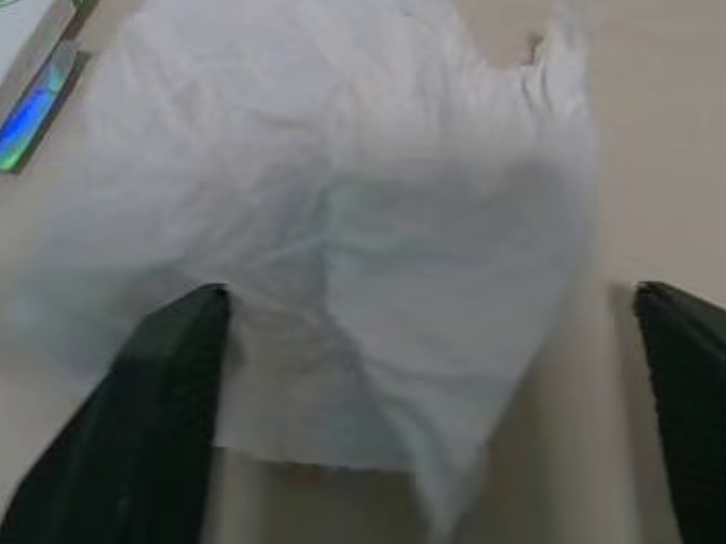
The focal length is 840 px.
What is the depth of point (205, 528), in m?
0.101
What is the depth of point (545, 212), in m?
0.107
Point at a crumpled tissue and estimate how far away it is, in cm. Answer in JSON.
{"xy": [331, 238], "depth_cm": 10.6}
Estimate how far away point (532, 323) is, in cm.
10.2
